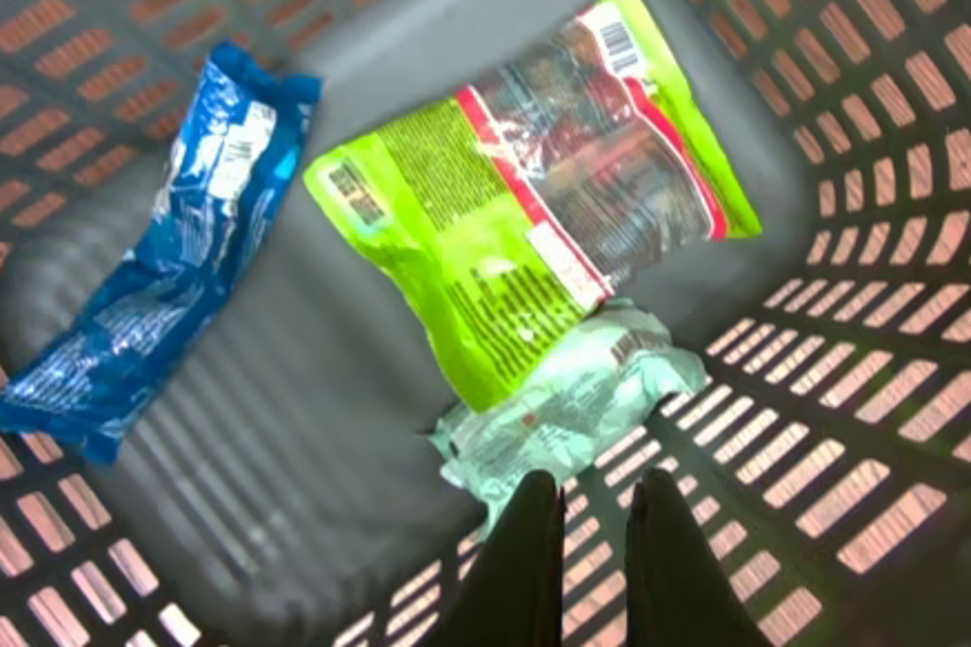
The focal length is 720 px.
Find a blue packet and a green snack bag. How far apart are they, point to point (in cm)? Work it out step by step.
Blue packet: pixel (87, 385), depth ~ 29.7 cm
Green snack bag: pixel (532, 185), depth ~ 32.6 cm
Offset across the image ~ 20.2 cm
Depth offset = 32.6 - 29.7 = 2.9 cm
Distance = sqrt(offset across the image**2 + depth offset**2) = sqrt(20.2**2 + 2.9**2) = 20.4 cm
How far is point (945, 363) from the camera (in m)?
0.204
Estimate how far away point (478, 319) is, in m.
0.318
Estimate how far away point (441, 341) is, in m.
0.320
